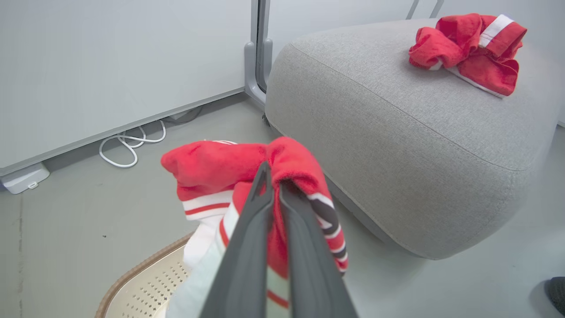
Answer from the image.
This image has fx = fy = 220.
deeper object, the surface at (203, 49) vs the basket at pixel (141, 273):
the surface at (203, 49)
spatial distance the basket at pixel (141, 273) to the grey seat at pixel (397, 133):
0.456 metres
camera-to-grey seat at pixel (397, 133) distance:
0.348 metres
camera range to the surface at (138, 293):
0.324 metres
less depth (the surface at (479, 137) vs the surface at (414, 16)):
the surface at (479, 137)
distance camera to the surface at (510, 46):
0.316 metres
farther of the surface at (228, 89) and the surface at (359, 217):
the surface at (228, 89)
